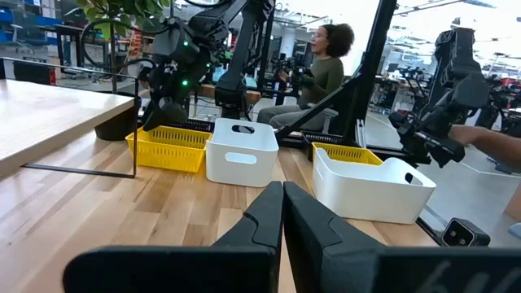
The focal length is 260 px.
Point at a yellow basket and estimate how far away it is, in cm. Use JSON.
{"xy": [171, 146], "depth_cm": 51.3}
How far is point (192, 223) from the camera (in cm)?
39.0
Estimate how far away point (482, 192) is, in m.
3.078
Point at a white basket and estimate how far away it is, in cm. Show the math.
Location: (241, 153)
Edge pixels: (207, 148), (276, 157)
Size in the image = √((276 - 207)² + (157 - 148)²) = 70 px
Real size ≈ 12.8 cm
Depth = focal length × real size / size in the image = 260 × 12.8 / 70 = 47.5 cm
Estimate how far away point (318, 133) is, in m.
0.794
